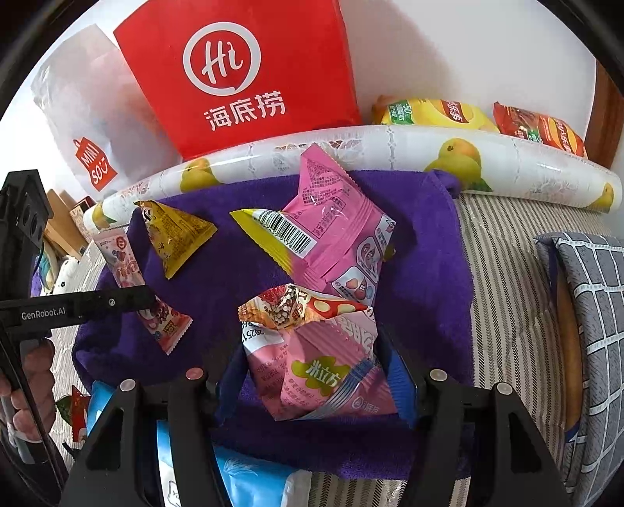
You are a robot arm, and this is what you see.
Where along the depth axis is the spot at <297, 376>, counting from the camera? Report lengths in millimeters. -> 79 millimeters.
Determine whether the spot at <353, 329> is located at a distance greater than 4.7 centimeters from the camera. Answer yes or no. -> Yes.
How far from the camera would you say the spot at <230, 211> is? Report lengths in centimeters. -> It's about 23.0 centimeters away.
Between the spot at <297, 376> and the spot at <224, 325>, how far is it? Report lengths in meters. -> I'd say 0.111 meters.
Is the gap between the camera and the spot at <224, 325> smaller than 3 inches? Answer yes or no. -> No.
